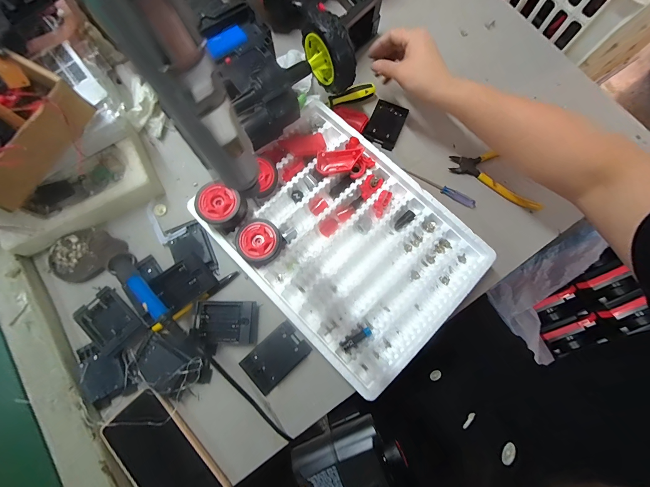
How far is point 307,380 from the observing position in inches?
14.29

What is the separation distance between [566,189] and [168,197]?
530 mm

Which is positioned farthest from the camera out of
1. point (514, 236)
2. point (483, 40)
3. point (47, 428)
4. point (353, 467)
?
point (483, 40)

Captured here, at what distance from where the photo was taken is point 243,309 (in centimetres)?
37.4

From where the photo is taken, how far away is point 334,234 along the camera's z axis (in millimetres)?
387

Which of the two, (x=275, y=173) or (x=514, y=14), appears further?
(x=514, y=14)

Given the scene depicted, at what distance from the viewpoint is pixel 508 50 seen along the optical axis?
0.51m

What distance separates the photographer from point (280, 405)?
1.170 ft

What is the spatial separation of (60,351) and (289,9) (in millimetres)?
621

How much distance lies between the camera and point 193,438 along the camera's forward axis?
341 millimetres

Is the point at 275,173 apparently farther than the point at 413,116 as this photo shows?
No

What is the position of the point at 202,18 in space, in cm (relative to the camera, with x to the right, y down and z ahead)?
(-17.2, -31.6, 39.4)

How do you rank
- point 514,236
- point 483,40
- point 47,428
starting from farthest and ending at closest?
1. point 483,40
2. point 514,236
3. point 47,428

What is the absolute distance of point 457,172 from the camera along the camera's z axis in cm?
43.9

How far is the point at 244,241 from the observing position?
0.36m

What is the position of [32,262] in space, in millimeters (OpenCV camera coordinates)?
(-409, 27, 391)

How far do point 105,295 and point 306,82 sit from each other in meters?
0.43

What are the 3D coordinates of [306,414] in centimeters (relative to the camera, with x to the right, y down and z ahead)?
(-2.4, 21.5, 35.4)

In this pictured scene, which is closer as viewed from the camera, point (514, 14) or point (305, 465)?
point (305, 465)

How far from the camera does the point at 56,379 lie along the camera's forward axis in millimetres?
337

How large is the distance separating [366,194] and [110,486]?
0.47m

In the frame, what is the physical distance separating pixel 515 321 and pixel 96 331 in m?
0.73

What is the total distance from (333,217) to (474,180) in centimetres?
23.0
